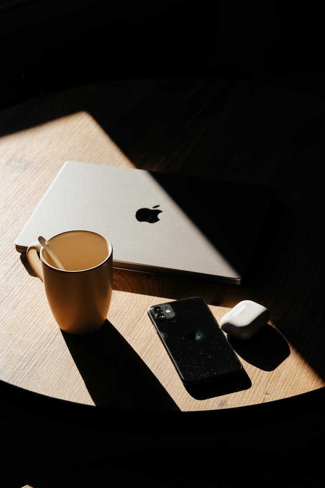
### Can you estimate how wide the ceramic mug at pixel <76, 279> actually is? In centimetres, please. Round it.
The ceramic mug at pixel <76, 279>: about 8 centimetres.

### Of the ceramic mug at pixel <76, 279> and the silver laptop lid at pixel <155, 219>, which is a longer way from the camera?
The silver laptop lid is farther.

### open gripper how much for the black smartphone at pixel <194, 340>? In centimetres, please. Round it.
Maybe 7 centimetres.

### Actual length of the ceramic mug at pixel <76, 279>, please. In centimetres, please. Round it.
Looks like 12 centimetres.

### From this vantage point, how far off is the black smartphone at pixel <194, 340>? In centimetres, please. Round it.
The depth is 97 centimetres.

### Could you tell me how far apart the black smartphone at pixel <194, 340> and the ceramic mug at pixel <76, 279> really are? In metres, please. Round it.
My estimate is 0.16 metres.

